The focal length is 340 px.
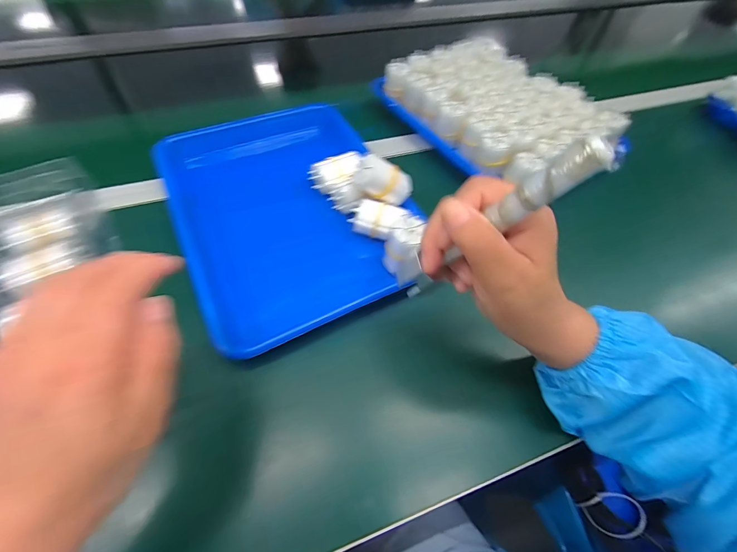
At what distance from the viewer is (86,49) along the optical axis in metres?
1.011

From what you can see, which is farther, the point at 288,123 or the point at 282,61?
the point at 282,61

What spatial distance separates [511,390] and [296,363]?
229 mm

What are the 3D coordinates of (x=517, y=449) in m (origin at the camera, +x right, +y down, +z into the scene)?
(0.145, 0.169, 0.328)

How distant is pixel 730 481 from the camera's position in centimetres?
22.3

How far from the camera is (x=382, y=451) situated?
37.5 centimetres

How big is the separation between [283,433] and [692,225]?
88.3cm

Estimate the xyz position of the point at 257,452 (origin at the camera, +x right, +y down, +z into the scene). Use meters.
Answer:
(-0.114, 0.182, 0.350)

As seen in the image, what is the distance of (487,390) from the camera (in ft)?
1.144

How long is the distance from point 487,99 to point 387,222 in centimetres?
26.5

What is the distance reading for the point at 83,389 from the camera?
14.5 centimetres

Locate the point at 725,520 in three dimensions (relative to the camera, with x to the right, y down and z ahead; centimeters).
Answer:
(23.7, 16.2, 22.4)

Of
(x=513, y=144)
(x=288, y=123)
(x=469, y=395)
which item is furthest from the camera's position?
(x=288, y=123)

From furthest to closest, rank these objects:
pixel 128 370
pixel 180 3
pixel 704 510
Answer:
pixel 180 3
pixel 704 510
pixel 128 370

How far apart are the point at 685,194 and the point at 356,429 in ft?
2.587

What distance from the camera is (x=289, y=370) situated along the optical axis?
38.0 cm

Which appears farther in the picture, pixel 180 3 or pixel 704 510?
pixel 180 3

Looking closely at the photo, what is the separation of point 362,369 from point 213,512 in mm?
190

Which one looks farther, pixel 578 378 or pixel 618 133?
pixel 618 133

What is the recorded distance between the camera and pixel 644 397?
21.6 cm

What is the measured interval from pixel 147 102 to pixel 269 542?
1455 millimetres

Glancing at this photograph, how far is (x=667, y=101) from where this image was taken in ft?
2.150

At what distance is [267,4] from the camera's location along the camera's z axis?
1239mm
